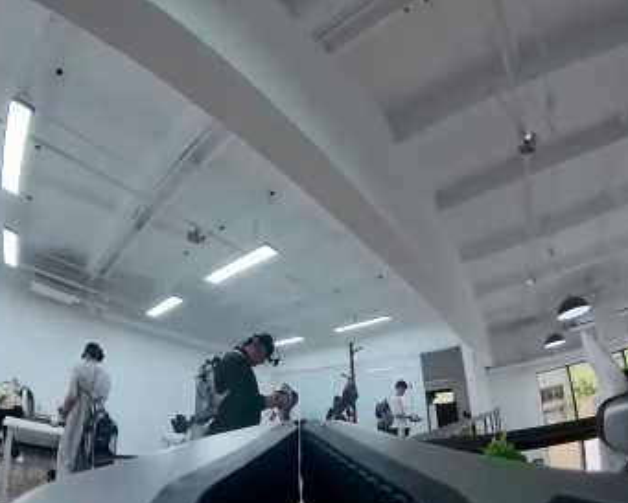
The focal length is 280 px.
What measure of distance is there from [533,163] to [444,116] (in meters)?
1.66

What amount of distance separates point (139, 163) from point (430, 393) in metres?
6.50

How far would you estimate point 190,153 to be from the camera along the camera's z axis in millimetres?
2583

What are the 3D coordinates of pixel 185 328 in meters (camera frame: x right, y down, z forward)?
(-3.280, 1.920, 6.440)

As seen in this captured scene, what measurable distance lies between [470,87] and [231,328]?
744.0 centimetres

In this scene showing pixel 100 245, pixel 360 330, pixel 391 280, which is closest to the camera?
pixel 100 245

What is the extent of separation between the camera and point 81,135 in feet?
7.44

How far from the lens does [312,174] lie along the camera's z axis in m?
1.32

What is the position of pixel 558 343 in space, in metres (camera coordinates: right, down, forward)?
(5.903, 2.009, 5.223)

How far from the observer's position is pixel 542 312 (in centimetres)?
655.5

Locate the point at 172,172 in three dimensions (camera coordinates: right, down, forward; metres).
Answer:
(-1.497, -0.877, 2.756)

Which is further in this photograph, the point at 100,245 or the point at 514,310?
the point at 514,310

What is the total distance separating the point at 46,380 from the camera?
11.873 feet

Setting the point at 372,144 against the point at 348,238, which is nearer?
the point at 372,144

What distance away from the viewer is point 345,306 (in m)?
7.00

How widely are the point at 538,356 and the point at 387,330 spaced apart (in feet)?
14.57

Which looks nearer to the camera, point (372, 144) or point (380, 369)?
point (372, 144)

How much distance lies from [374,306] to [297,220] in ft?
11.61

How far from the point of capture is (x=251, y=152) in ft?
9.72

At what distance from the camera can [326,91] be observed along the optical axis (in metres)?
1.60

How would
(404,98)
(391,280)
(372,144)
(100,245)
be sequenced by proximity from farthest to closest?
(391,280), (100,245), (404,98), (372,144)

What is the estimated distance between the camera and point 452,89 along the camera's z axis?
2.45 metres

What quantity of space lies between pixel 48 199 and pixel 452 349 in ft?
24.93
